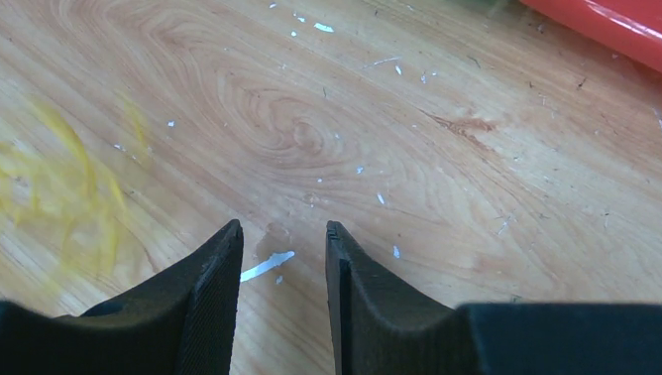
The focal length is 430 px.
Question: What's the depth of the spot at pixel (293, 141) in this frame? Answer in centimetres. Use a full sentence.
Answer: The spot at pixel (293, 141) has a depth from the camera of 17.5 centimetres.

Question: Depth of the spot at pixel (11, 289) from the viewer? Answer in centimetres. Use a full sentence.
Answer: Seen from the camera, the spot at pixel (11, 289) lies at a depth of 17.2 centimetres.

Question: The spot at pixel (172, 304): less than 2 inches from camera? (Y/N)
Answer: N

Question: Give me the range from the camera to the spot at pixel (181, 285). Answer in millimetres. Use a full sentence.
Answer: The spot at pixel (181, 285) appears at a camera distance of 87 millimetres.

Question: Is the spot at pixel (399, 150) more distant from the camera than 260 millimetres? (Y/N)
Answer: N

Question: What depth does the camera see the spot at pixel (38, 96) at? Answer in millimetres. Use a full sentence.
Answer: The distance from the camera to the spot at pixel (38, 96) is 190 millimetres.

